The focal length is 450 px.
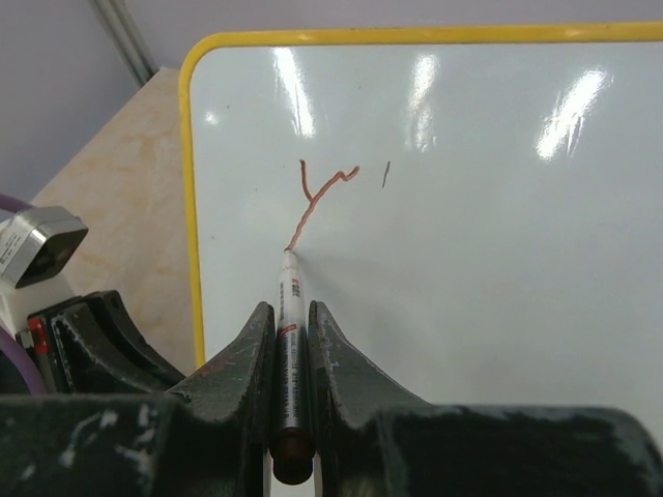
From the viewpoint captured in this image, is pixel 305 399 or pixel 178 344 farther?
pixel 178 344

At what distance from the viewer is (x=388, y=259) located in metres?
0.208

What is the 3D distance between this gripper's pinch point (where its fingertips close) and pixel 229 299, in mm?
99

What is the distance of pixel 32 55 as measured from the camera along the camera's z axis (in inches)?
21.73

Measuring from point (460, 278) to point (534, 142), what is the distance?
0.207 ft

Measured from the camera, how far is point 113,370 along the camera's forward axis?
25.2 cm

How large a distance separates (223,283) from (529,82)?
16.7cm

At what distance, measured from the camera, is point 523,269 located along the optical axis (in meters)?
0.193

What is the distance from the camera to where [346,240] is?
210 mm

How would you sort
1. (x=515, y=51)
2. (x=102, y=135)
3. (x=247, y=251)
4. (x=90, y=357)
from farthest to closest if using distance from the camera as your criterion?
(x=102, y=135) → (x=90, y=357) → (x=247, y=251) → (x=515, y=51)

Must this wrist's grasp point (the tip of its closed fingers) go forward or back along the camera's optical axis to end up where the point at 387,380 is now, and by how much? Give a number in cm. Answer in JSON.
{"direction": "back", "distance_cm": 6.1}

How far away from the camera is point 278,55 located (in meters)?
0.192

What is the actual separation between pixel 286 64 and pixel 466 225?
104 millimetres

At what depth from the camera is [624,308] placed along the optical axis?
0.186m

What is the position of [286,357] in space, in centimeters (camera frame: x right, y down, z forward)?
(-1.1, 2.7, 11.1)

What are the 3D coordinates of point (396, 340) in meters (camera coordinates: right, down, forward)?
(0.031, 0.045, 0.219)

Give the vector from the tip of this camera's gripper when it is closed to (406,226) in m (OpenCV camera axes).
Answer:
(0.045, -0.031, 0.053)

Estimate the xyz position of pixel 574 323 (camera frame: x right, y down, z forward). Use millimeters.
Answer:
(103, 32, 194)

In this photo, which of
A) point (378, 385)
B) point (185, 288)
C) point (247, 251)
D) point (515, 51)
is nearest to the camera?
point (378, 385)

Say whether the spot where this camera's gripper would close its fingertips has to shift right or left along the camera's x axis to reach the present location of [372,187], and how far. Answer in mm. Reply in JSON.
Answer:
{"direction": "right", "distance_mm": 30}

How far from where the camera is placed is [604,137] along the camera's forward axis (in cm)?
17.1

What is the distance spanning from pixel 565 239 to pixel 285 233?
12.1 cm

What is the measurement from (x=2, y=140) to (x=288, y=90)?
0.536 metres

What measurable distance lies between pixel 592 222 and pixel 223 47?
171 mm

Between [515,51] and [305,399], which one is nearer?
[305,399]

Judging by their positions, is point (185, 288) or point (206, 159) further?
point (185, 288)

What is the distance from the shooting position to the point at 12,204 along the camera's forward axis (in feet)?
0.867
